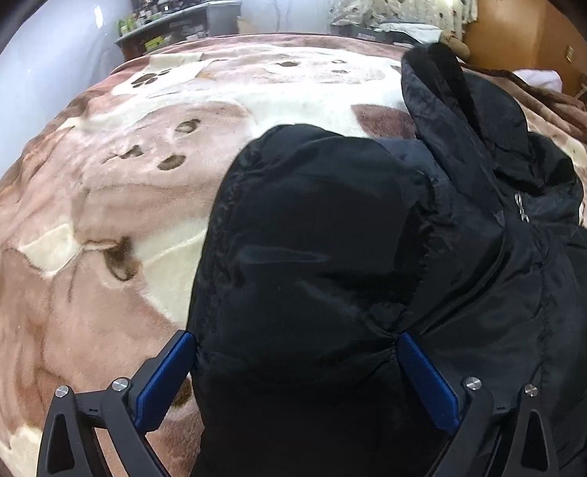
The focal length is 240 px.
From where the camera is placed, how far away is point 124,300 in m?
0.15

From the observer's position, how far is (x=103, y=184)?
0.20 metres

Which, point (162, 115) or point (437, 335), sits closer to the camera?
point (437, 335)

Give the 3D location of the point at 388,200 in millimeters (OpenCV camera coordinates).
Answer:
(40, -17, 96)

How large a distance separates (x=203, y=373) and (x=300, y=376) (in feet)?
0.15

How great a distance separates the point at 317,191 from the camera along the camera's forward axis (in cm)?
9.7

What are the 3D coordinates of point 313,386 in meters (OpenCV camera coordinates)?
(0.008, 0.060, 0.087)

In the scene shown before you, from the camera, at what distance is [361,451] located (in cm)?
7.1

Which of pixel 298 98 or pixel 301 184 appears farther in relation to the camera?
pixel 298 98

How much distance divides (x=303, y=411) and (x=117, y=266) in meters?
0.17

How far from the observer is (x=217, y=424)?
0.08m

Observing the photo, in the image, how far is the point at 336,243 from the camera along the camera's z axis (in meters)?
0.09

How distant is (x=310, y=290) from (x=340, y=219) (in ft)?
0.10

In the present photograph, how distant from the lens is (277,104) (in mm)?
283

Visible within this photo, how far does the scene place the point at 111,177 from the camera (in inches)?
7.91

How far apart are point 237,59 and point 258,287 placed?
58.9 centimetres

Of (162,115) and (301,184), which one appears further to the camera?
(162,115)
